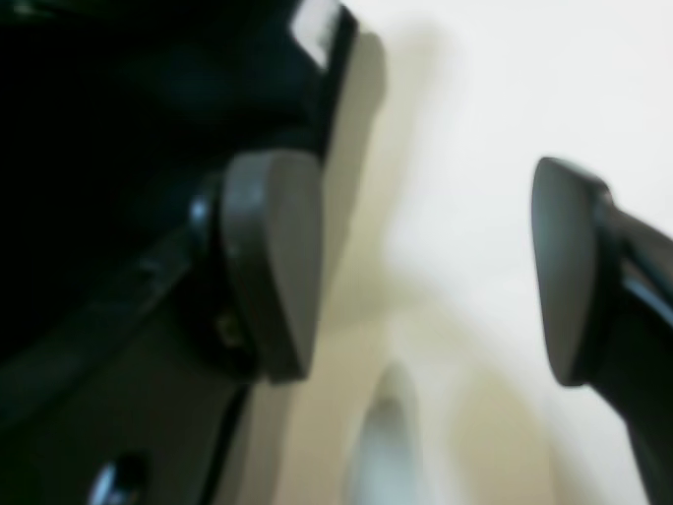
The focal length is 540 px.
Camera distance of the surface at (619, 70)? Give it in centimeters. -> 18 centimeters
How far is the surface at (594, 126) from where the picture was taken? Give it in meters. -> 0.18 meters
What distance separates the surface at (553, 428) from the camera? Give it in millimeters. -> 157 millimeters
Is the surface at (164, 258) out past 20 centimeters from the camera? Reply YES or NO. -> NO
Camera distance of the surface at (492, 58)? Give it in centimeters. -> 19 centimeters
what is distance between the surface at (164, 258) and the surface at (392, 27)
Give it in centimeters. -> 15 centimeters
